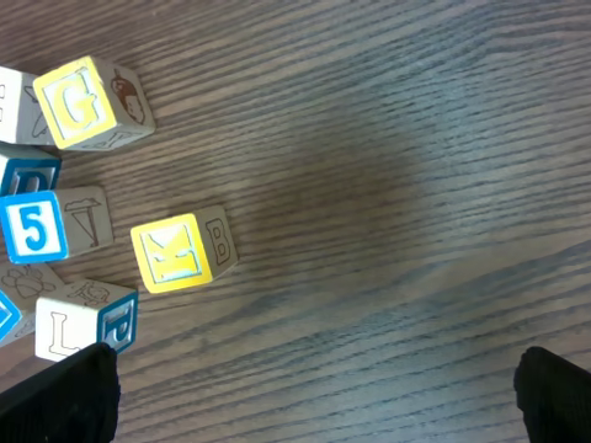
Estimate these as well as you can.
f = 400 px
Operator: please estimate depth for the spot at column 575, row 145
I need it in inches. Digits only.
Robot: 6.1
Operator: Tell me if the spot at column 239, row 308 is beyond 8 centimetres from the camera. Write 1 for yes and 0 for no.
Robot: 1
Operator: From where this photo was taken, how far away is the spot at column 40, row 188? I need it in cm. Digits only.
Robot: 20.0
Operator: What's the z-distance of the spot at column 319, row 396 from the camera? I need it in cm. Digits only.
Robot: 19.6
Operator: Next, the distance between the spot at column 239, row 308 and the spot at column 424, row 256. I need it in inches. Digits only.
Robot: 3.6
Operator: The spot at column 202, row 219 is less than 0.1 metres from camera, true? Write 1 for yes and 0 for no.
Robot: 0
